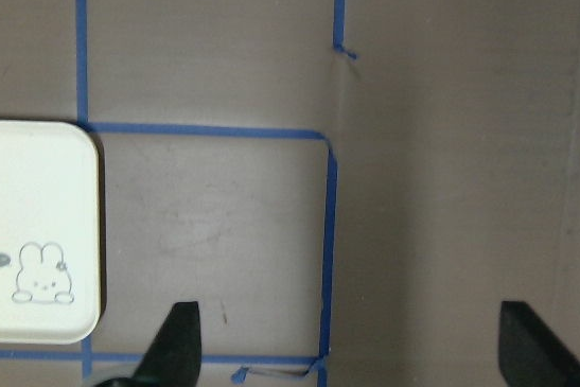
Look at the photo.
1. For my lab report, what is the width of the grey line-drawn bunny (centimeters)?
4.9 cm
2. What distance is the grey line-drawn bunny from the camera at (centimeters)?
48.6 cm
